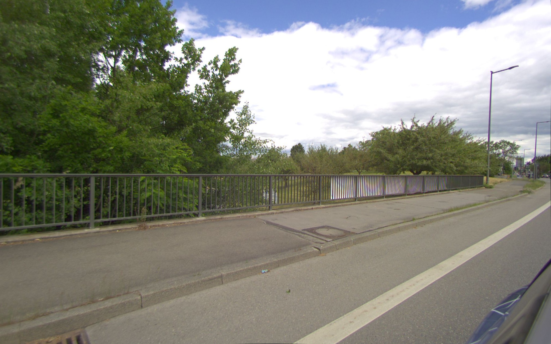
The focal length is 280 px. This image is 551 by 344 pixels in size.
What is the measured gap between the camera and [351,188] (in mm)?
10920

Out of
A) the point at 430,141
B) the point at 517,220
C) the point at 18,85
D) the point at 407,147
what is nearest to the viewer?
the point at 18,85

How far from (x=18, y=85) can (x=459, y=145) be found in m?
29.5

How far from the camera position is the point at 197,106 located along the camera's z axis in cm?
836

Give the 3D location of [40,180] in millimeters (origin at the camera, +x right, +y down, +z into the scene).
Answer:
(-4405, 213, 5415)

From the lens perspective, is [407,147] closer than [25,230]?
No

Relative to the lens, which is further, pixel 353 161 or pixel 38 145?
pixel 353 161

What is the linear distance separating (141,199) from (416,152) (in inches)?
915

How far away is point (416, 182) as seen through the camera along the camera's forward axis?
14747mm

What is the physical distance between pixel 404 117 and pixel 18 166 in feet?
88.4

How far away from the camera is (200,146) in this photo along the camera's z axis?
10530 mm

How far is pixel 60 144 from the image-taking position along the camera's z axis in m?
6.99

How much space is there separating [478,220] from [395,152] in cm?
1999

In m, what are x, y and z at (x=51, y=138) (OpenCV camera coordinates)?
(-4.87, -0.64, 6.30)

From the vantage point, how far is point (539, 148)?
162 ft

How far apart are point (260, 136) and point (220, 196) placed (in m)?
2.68

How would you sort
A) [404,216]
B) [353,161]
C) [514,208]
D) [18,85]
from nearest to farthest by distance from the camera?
[18,85] < [404,216] < [514,208] < [353,161]

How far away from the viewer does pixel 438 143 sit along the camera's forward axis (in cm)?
2399

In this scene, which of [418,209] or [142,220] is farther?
[418,209]

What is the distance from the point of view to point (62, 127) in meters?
5.66

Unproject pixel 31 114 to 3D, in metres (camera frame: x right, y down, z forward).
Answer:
(-5.61, -1.23, 6.65)

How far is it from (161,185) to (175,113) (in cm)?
302

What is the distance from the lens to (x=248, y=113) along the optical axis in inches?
437
